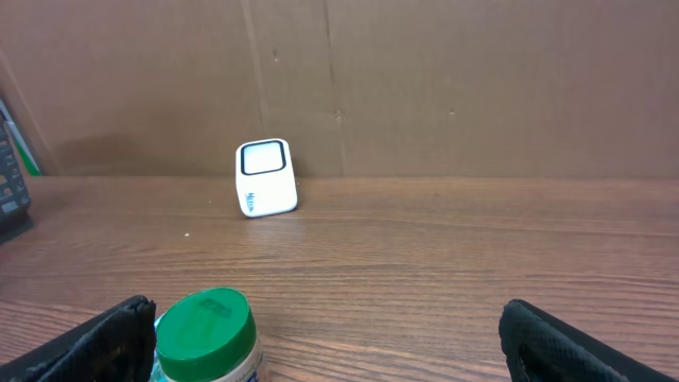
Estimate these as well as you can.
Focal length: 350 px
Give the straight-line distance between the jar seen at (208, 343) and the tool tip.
Measured from the fingertips, the jar seen at (208, 343) is 16.4 cm away.

